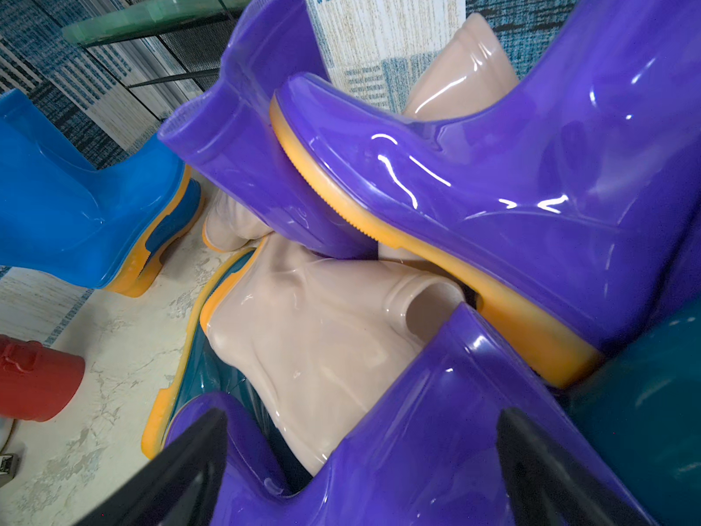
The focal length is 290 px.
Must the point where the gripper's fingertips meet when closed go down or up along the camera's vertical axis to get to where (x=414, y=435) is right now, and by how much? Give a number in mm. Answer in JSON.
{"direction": "down", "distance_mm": 30}

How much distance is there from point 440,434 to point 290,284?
19.8 centimetres

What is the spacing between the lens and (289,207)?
0.651ft

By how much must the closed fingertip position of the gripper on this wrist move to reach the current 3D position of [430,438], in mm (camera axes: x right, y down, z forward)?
(34, 29, 47)

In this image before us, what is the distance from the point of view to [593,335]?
0.14 m

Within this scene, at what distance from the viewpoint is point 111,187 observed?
421 mm

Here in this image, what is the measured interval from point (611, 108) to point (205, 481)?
0.19 m

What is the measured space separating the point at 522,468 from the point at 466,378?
56 millimetres

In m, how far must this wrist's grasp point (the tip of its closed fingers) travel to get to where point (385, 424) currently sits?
0.07

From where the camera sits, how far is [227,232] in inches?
16.62

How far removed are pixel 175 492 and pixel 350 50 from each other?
53.9cm

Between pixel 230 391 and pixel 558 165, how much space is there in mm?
336

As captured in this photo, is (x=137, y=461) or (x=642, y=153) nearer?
(x=642, y=153)

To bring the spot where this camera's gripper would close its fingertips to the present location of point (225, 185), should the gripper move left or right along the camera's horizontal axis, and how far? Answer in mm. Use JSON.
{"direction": "left", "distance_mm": 75}

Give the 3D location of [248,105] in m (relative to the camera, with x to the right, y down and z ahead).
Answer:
(-0.053, -0.077, 0.158)

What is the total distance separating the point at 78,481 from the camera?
1.262ft

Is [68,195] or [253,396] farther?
[68,195]

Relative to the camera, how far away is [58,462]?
1.348 feet

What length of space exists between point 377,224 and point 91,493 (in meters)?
0.48

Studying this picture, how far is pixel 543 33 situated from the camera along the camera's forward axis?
0.36 metres

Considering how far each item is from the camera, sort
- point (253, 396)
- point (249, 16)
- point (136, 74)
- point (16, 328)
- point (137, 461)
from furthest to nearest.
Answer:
point (136, 74) > point (16, 328) > point (137, 461) > point (253, 396) > point (249, 16)

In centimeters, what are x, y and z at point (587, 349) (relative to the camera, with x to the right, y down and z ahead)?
(12.0, 4.1, 14.5)

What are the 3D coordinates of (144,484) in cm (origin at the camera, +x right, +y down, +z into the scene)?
(-4.5, 4.5, 6.7)

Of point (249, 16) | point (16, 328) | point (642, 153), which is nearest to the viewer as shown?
point (642, 153)

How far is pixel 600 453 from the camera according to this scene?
125 mm

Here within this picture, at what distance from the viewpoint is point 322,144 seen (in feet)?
0.53

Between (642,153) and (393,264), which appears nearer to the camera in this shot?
(642,153)
